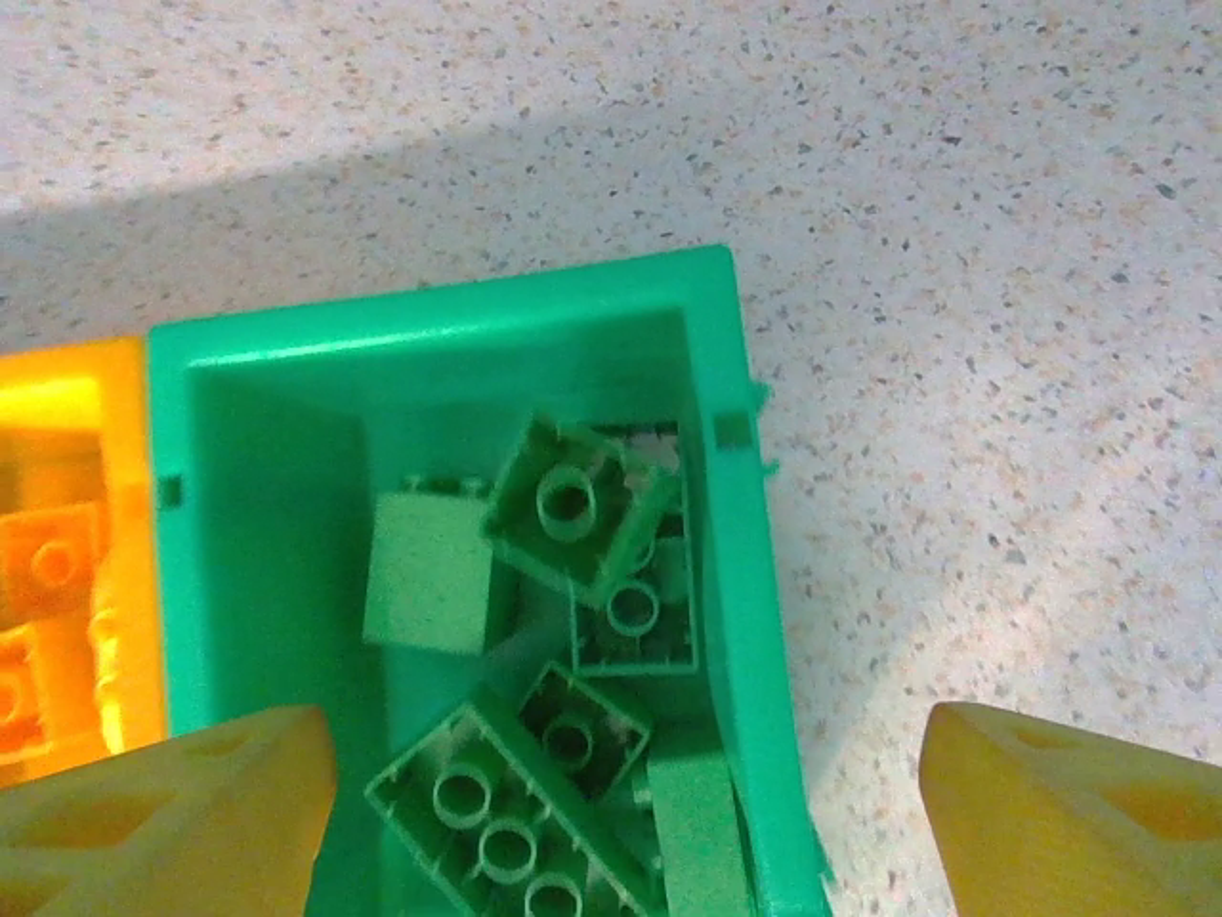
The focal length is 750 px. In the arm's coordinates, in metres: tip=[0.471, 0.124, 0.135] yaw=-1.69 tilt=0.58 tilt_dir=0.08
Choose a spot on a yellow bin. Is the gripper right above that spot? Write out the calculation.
Yellow bin: pixel (67, 373)
Going straight down, the gripper lands at: (673, 645)
Offset right in the picture: about -0.122 m
Offset up in the picture: about 0.062 m
Picture right, in the arm's axes = (cos(yaw), sin(yaw)) = (cos(-1.69), sin(-1.69)) = (-0.119, -0.993)
Picture up, in the arm's axes = (-sin(yaw), cos(yaw)) = (0.993, -0.119)
Move = offset right * picture right + offset up * picture up = -0.122 * (-0.119, -0.993) + 0.062 * (0.993, -0.119) = (0.076, 0.114) m
Goal = tip + move = (0.471, 0.124) + (0.076, 0.114) = (0.547, 0.238) m
Length of the move = sqrt(0.076^2 + 0.114^2) = 0.137 m
Lined up (within 0.02 m)? 0.137 >= 0.02, so no
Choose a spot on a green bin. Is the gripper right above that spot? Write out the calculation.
Green bin: pixel (440, 329)
Going straight down, the gripper lands at: (673, 645)
Offset right in the picture: about -0.040 m
Offset up in the picture: about 0.067 m
Picture right, in the arm's axes = (cos(yaw), sin(yaw)) = (cos(-1.69), sin(-1.69)) = (-0.119, -0.993)
Picture up, in the arm's axes = (-sin(yaw), cos(yaw)) = (0.993, -0.119)
Move = offset right * picture right + offset up * picture up = -0.040 * (-0.119, -0.993) + 0.067 * (0.993, -0.119) = (0.071, 0.032) m
Goal = tip + move = (0.471, 0.124) + (0.071, 0.032) = (0.542, 0.156) m
Length of the move = sqrt(0.071^2 + 0.032^2) = 0.078 m
Lined up (within 0.02 m)? 0.078 >= 0.02, so no
